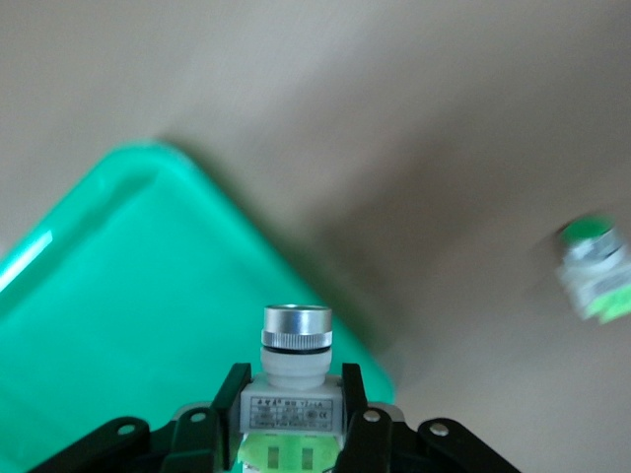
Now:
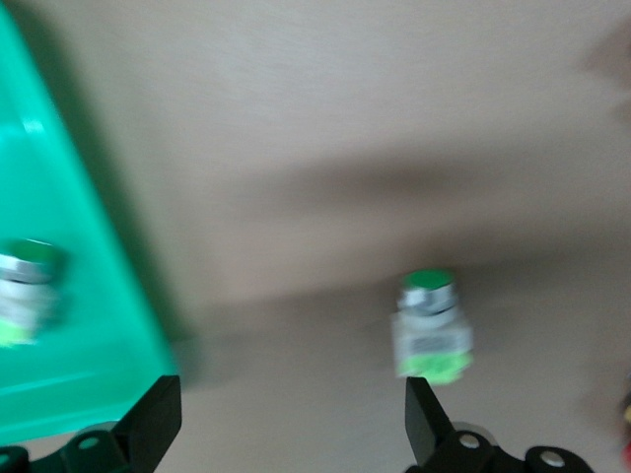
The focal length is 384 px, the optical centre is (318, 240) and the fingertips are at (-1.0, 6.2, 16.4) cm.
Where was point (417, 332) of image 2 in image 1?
[595, 277]
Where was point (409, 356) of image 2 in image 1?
[594, 299]
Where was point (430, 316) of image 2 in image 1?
[602, 261]
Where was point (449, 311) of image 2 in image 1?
[618, 250]
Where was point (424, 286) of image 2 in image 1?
[589, 236]
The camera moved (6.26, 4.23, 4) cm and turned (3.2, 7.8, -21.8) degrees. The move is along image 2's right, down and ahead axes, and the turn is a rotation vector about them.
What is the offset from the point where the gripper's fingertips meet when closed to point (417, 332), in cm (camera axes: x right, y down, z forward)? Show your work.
Match in image 1: (595, 277)
Lens distortion: small
Corrected for the turn = (595, 277) rotated by (-3.2, -7.8, 21.8) degrees = (492, 379)
Parallax in x = 492 - 417 = 75 px
Pixels from centre = 492 - 318 = 174 px
Depth = (focal length * move right - pixels from centre * move ahead) / parallax = (384 * 6.26 - 174 * 4) / 75 = (2403.84 - 696) / 75 = 1707.84 / 75 = 22.8 cm
Right of the camera = (x - centre x) * depth / focal length = (417 - 318) * 22.8 / 384 = 5.9 cm
Down from the camera = (y - centre y) * depth / focal length = (332 - 240) * 22.8 / 384 = 5.5 cm
Offset = (right, down, depth) - fingertips = (5.9, 5.5, 22.8) - (-1.0, 6.2, 16.4) = (6.9, -0.7, 6.4) cm
Is that point where the fingertips would close? no
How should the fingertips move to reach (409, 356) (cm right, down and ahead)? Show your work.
Match in image 1: (594, 299)
Lens distortion: small
Corrected for the turn = (594, 299) rotated by (-3.2, -7.8, 21.8) degrees = (485, 399)
Parallax in x = 485 - 409 = 76 px
Pixels from centre = 485 - 318 = 167 px
Depth = (focal length * move right - pixels from centre * move ahead) / parallax = (384 * 6.26 - 167 * 4) / 76 = (2403.84 - 668) / 76 = 1735.84 / 76 = 22.8 cm
Right of the camera = (x - centre x) * depth / focal length = (409 - 318) * 22.8 / 384 = 5.4 cm
Down from the camera = (y - centre y) * depth / focal length = (356 - 240) * 22.8 / 384 = 6.9 cm
Offset = (right, down, depth) - fingertips = (5.4, 6.9, 22.8) - (-1.0, 6.2, 16.4) = (6.4, 0.7, 6.4) cm
Is that point where the fingertips would close? no
